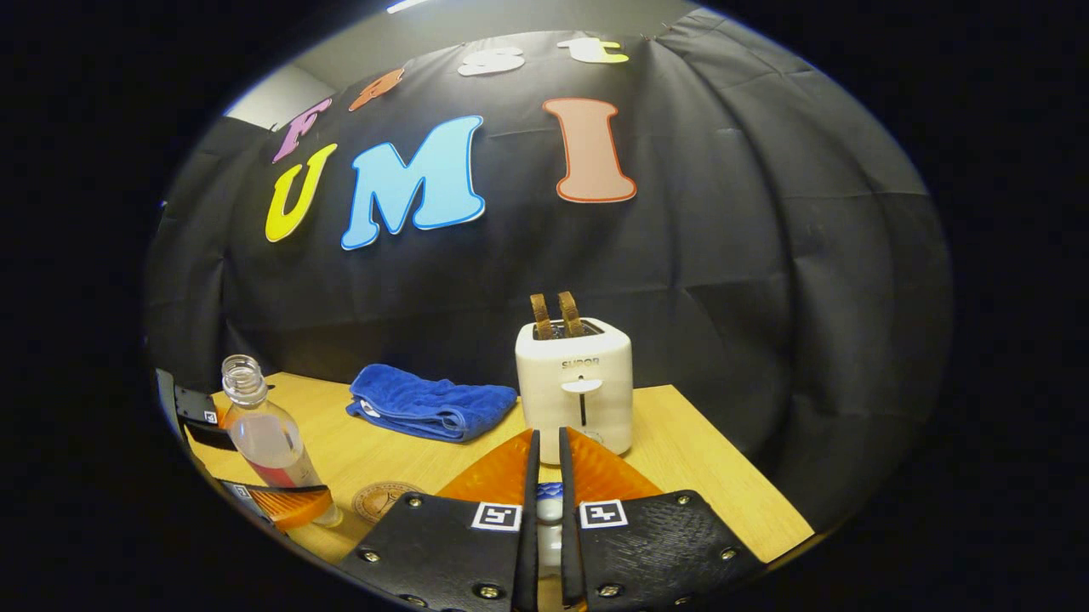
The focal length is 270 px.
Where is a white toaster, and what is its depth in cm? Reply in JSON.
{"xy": [573, 368], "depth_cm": 24.6}
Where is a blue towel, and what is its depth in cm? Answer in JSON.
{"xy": [440, 410], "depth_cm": 34.8}
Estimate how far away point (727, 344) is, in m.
0.42
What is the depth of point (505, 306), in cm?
48.3
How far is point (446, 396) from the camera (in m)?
0.43
